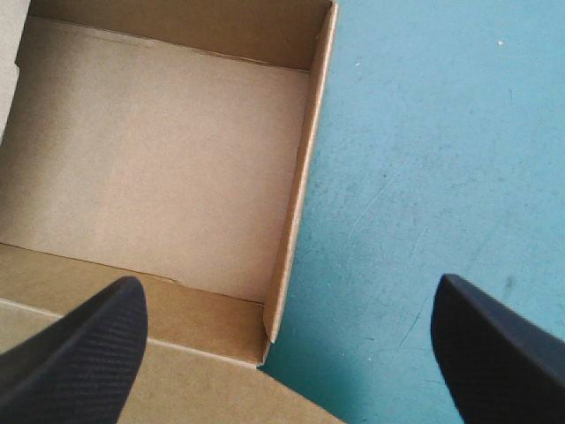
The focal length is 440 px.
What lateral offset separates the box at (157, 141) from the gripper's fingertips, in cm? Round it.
left 10

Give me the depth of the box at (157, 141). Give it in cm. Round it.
34

